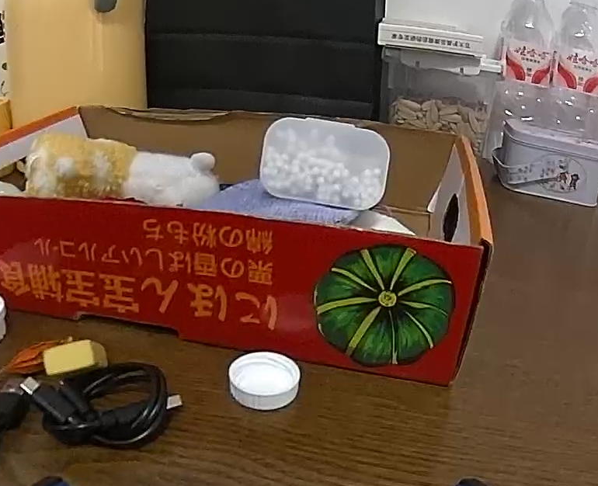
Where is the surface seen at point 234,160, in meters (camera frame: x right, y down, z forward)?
(-0.052, -0.069, 0.472)

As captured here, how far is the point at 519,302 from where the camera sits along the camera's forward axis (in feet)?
1.10

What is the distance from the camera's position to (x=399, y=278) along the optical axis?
0.23m

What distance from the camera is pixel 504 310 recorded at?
12.76 inches

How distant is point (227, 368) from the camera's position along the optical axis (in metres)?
0.26

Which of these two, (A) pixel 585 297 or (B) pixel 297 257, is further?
(A) pixel 585 297

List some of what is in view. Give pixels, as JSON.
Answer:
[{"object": "cables", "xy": [76, 408]}]

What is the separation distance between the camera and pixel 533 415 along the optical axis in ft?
0.78

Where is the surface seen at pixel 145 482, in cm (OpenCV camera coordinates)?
(-5.5, 8.5, 19.0)

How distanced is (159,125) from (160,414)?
319 mm

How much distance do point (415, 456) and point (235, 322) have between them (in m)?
0.10

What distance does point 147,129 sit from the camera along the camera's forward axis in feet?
1.56

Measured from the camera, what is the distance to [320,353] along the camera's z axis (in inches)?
10.17

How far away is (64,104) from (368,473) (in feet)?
1.44

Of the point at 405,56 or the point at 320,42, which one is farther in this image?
the point at 320,42

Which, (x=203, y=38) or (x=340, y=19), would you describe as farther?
(x=203, y=38)

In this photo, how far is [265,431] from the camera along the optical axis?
8.65 inches

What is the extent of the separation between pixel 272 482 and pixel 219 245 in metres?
0.10
